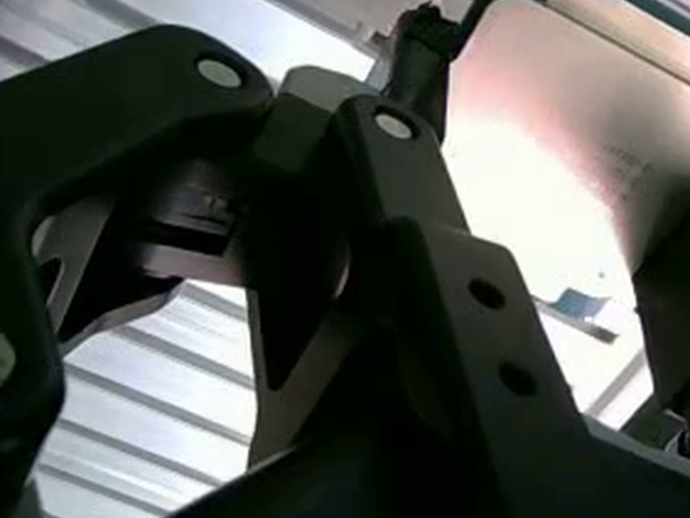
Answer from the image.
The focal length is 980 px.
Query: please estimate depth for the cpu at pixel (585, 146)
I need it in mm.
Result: About 149 millimeters.
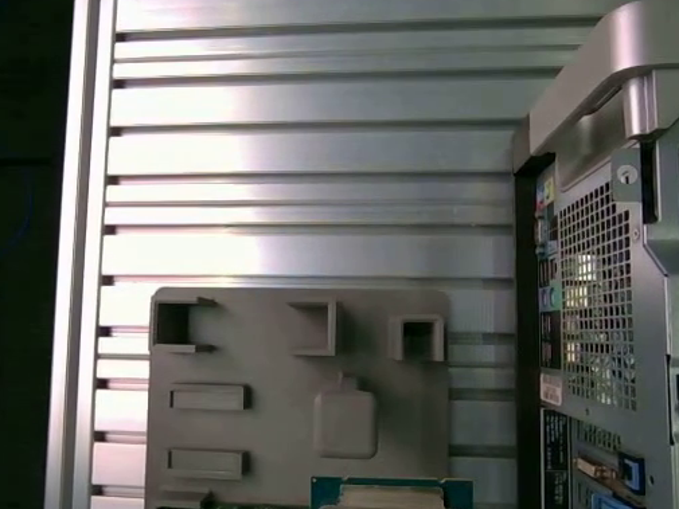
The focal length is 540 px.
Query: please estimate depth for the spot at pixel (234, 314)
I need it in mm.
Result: About 384 millimeters.
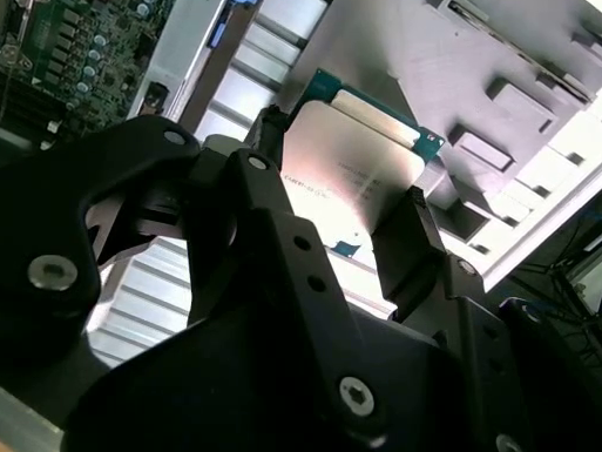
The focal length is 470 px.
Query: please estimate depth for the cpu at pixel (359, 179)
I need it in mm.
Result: About 154 millimeters.
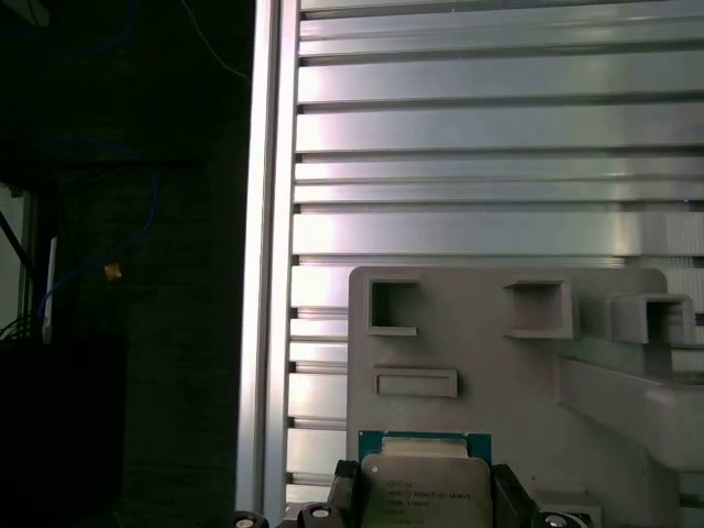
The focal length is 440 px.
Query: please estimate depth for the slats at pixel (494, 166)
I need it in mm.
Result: About 320 millimeters.
